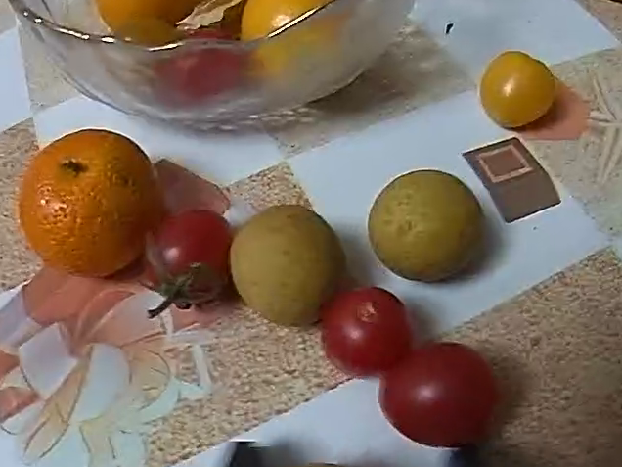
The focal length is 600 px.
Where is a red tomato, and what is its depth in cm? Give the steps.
Pixel: (437, 397)
Opposite edges: (389, 372), (492, 415)
Apparent size = √((492 − 389)² + (415 − 372)²) = 112 px
Real size ≈ 2.3 cm
Depth = focal length × real size ÷ apparent size = 600 × 2.3 ÷ 112 = 12.3 cm
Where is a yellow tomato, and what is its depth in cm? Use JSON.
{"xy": [519, 84], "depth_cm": 15.7}
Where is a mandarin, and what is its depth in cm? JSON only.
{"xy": [90, 204], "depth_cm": 12.6}
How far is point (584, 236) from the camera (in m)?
0.154
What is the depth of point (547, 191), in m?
0.161
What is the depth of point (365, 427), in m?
0.132
